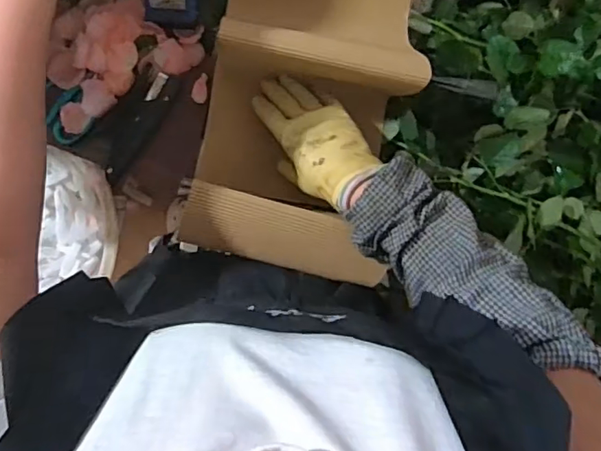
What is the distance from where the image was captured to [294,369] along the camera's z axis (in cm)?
30.4

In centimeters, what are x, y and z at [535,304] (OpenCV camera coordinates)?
(19.0, 6.3, 46.2)

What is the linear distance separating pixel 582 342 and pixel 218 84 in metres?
0.442

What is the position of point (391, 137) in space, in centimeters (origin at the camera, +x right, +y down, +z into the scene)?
(11.2, -11.0, 67.6)

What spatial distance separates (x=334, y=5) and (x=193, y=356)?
468mm

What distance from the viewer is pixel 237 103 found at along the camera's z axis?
0.633 metres

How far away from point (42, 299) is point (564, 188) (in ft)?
2.183

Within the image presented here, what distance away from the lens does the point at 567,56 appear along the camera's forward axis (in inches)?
22.97

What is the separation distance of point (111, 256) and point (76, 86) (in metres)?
0.565

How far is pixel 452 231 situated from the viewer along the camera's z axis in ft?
1.641

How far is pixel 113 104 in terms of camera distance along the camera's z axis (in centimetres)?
66.4

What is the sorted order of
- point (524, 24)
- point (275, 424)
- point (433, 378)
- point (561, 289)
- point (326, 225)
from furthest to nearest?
point (561, 289)
point (524, 24)
point (326, 225)
point (433, 378)
point (275, 424)

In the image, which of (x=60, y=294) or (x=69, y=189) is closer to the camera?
(x=60, y=294)

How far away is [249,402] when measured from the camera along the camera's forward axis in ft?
0.926

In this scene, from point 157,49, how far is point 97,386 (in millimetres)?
489

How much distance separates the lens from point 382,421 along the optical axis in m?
0.281

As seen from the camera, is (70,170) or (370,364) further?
(70,170)

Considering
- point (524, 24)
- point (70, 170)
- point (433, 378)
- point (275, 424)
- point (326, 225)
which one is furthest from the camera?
point (70, 170)

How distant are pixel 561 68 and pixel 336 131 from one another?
252 millimetres

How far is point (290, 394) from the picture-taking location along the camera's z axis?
291 millimetres

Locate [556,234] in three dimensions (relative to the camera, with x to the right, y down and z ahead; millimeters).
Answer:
(347, 10, 766)

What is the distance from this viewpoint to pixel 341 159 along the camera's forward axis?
0.548 metres

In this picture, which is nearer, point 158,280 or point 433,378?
point 433,378
